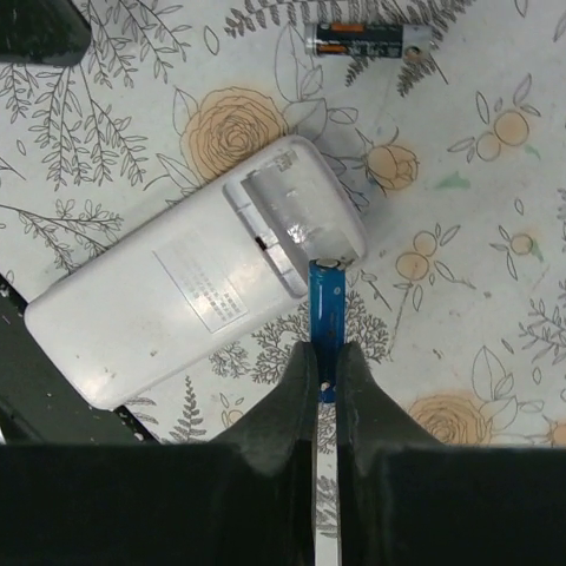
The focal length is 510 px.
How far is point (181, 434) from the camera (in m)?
0.230
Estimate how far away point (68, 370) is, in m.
0.202
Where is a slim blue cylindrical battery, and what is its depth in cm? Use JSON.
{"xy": [328, 283], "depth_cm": 13.5}
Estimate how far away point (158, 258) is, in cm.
18.5
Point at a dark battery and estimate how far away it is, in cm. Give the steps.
Location: (356, 40)
Endpoints: (305, 38), (430, 42)
Size in the image = √((430 - 305)² + (42 - 38)²) = 125 px
True size ≈ 4.2 cm
Distance = focal length × true size / size in the image = 510 × 4.2 / 125 = 17.1 cm
